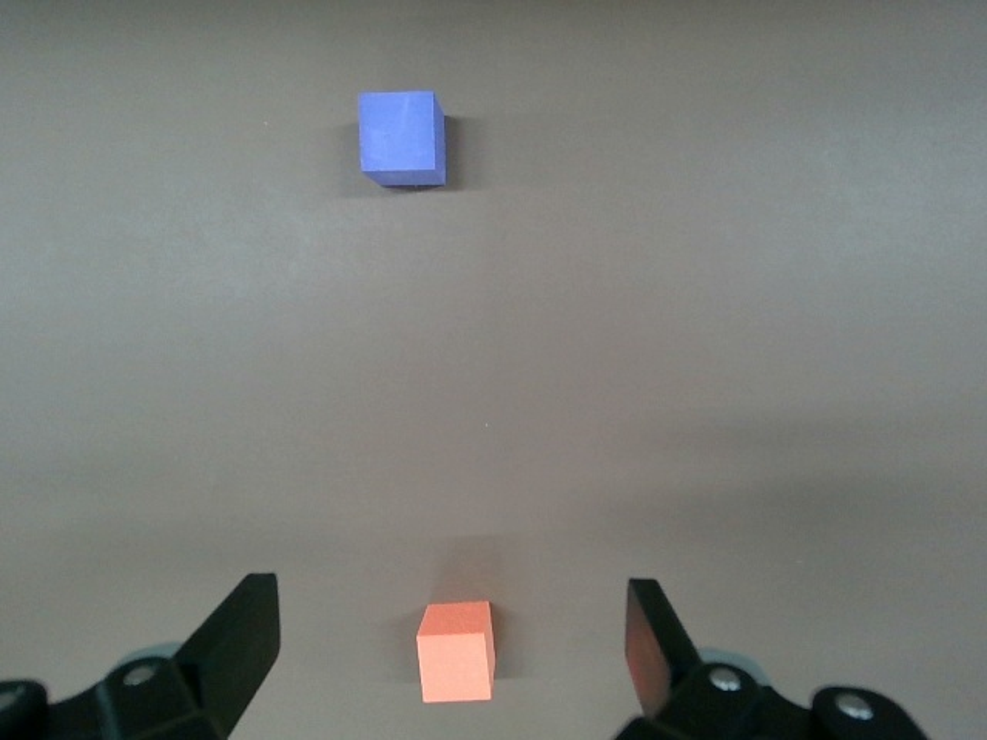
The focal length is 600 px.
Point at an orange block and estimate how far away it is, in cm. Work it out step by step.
Pixel: (457, 649)
Edges: (418, 654), (494, 649)
Apparent size = √((494 - 418)² + (654 - 649)²) = 76 px
Real size ≈ 6.6 cm
Distance = focal length × real size / apparent size = 600 × 6.6 / 76 = 52.1 cm
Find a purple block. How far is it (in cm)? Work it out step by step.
Pixel: (401, 139)
Edges: (402, 91), (402, 187)
Apparent size = 187 - 91 = 96 px
Real size ≈ 7.5 cm
Distance = focal length × real size / apparent size = 600 × 7.5 / 96 = 46.9 cm
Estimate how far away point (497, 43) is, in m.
0.511
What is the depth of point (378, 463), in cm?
55.9
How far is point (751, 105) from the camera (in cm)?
50.7
